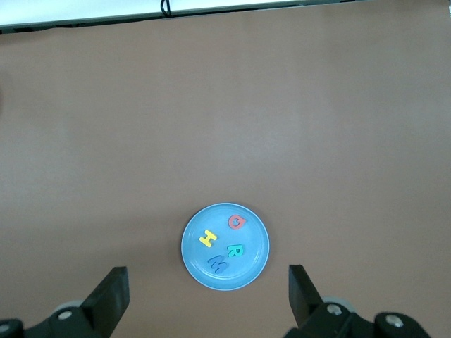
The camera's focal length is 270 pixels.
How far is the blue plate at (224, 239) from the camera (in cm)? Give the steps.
Physical size ≈ 19.8 cm
Edge pixels: (194, 277), (256, 215)
Size in pixels = √((256 − 194)² + (277 − 215)²) = 88 px
Distance from the camera = focal length × physical size / size in pixels = 270 × 19.8 / 88 = 60.8 cm
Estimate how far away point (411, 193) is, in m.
0.646
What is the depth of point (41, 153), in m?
0.622
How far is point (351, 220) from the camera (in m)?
0.642
